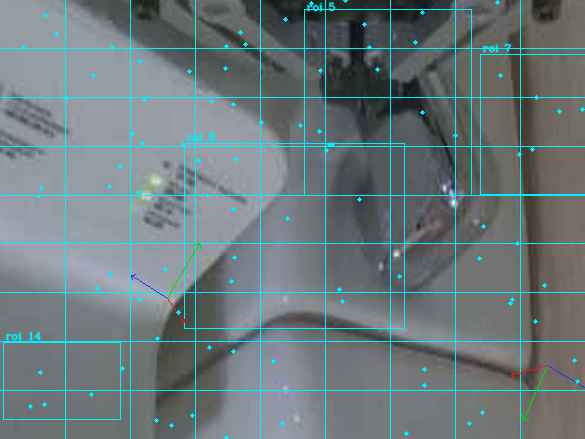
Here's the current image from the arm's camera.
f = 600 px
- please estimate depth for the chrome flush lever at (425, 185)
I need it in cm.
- 19.9cm
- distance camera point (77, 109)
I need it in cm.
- 15.5cm
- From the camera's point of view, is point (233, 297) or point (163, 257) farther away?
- point (233, 297)
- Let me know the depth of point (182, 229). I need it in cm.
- 18.5cm
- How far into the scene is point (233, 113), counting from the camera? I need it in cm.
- 15.2cm
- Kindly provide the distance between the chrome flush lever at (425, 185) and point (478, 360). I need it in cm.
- 8.9cm
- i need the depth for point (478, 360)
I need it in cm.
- 25.7cm
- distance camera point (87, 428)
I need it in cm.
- 18.8cm
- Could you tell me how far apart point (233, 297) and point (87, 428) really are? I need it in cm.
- 6.5cm
